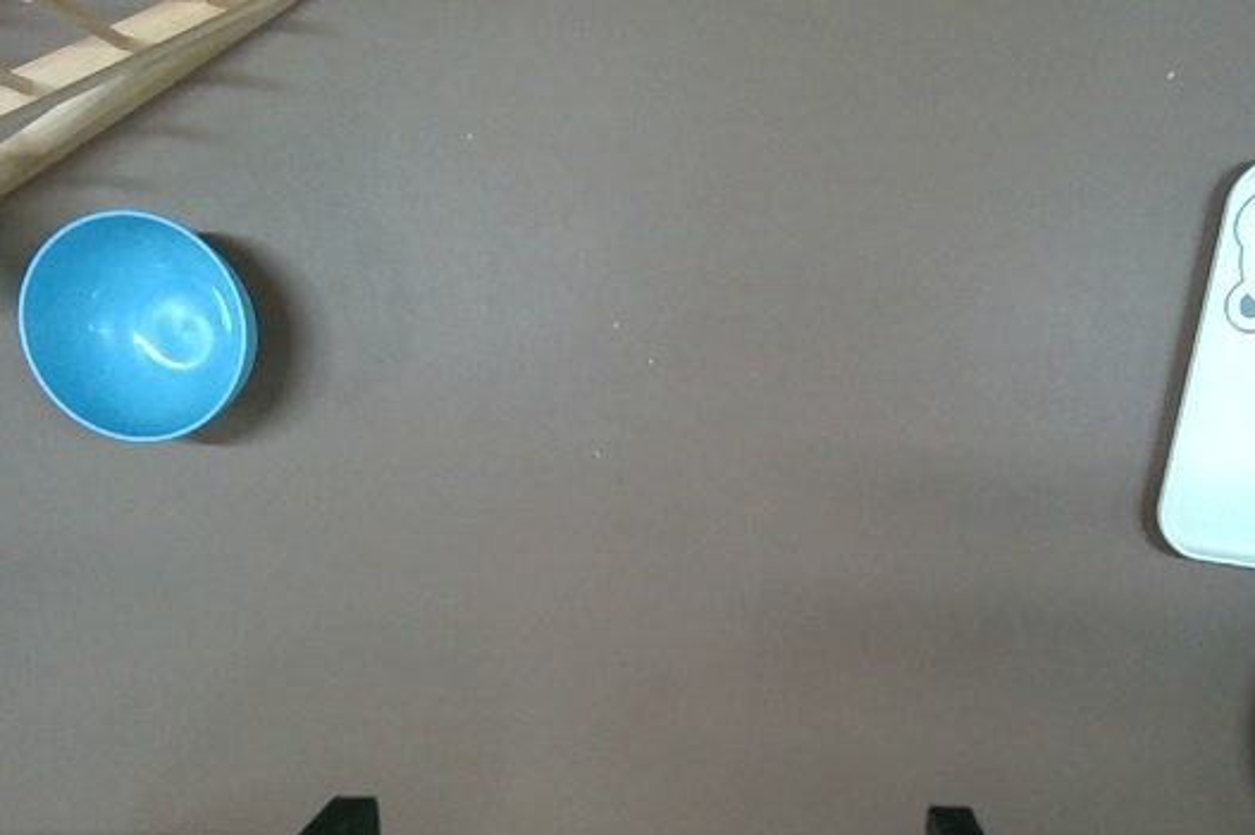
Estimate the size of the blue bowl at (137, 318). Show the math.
Actual size ≈ 13.2 cm
Edge pixels: (57, 403), (210, 249)
Size in the image = √((210 - 57)² + (403 - 249)²) = 217 px
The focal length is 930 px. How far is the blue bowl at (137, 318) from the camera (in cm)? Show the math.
Distance from the camera = focal length · actual size / size in the image = 930 · 13.2 / 217 = 56.6 cm
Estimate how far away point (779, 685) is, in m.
0.640
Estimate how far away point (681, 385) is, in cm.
60.8
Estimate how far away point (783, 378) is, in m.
0.608
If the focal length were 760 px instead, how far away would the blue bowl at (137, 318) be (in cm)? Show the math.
Distance from the camera = focal length · actual size / size in the image = 760 · 13.2 / 217 = 46.2 cm
